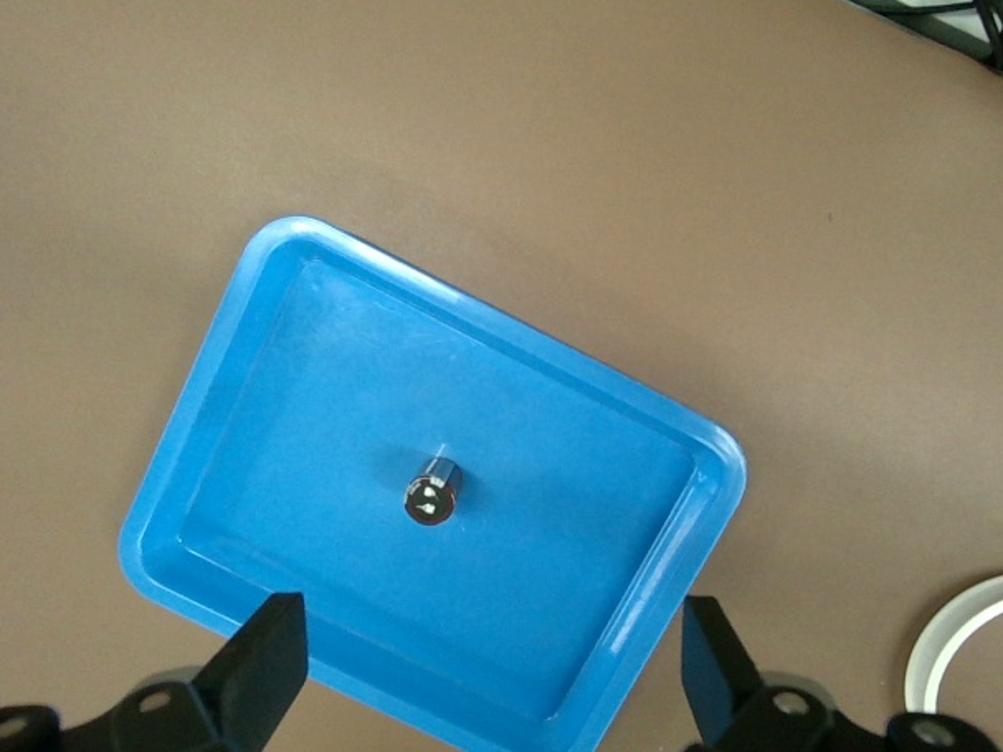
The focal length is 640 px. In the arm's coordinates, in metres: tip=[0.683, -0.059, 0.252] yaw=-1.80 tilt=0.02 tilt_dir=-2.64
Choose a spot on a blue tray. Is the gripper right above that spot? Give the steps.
Blue tray: pixel (501, 628)
Where the gripper would land: (514, 445)
Gap right in the image ≈ -0.011 m
Gap up in the image ≈ -0.128 m
Image right, in the arm's axes = (cos(yaw), sin(yaw)) = (cos(-1.80), sin(-1.80)) = (-0.227, -0.974)
Image up, in the arm's axes = (-sin(yaw), cos(yaw)) = (0.974, -0.227)
Move = gap right · image right + gap up · image up = -0.011 · (-0.227, -0.974) + (-0.128) · (0.974, -0.227) = (-0.122, 0.040) m
Goal = tip + move = (0.683, -0.059) + (-0.122, 0.040) = (0.561, -0.019) m
Distance to move = √((-0.122)² + 0.040²) = 0.128 m
Lined up (within 0.02 m)? 0.128 ≥ 0.02, so no
